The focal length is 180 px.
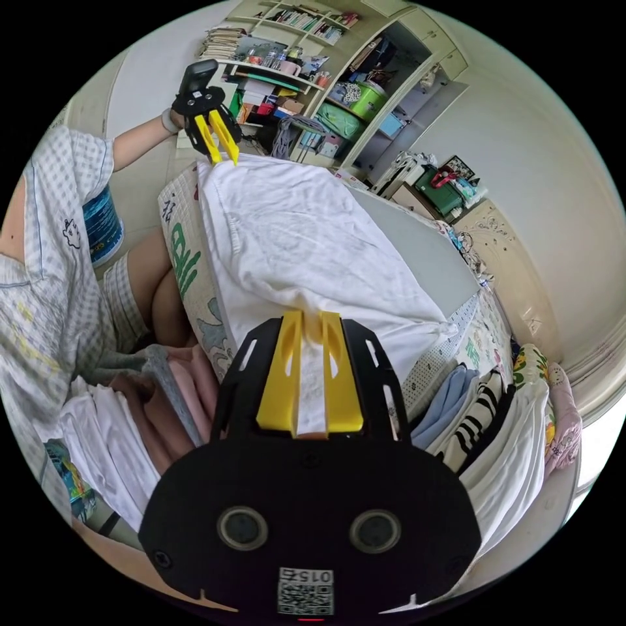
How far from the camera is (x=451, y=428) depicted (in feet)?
0.670

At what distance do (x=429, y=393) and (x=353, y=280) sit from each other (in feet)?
0.820

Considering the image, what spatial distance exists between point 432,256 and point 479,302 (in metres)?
0.598

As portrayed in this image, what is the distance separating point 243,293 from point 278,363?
155 millimetres

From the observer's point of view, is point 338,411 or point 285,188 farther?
point 285,188

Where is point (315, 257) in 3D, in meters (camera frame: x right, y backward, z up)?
(0.003, -0.266, 0.090)

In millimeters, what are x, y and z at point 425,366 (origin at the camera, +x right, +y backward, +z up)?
(211, -305, -90)

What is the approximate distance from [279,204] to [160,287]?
0.413 m

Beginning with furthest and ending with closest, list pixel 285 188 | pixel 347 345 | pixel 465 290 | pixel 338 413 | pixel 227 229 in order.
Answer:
pixel 465 290
pixel 285 188
pixel 227 229
pixel 347 345
pixel 338 413

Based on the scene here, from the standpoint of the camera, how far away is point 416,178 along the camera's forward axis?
1605 millimetres

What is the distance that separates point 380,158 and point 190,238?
9.968 feet

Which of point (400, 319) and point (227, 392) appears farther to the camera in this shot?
point (400, 319)

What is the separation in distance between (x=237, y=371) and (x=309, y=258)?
0.699 feet

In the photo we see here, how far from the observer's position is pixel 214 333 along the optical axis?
0.813ft

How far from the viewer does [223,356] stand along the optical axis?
0.797 feet

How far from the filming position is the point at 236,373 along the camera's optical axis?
0.252 feet

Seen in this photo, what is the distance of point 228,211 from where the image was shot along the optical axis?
23.7cm

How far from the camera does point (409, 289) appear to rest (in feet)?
1.218

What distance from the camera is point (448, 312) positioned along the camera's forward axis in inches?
18.17

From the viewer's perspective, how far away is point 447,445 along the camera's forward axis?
0.176 metres

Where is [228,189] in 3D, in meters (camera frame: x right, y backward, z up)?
(-0.147, -0.251, 0.221)

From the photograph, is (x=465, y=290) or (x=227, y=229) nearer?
(x=227, y=229)

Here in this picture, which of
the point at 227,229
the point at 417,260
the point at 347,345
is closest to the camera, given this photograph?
the point at 347,345
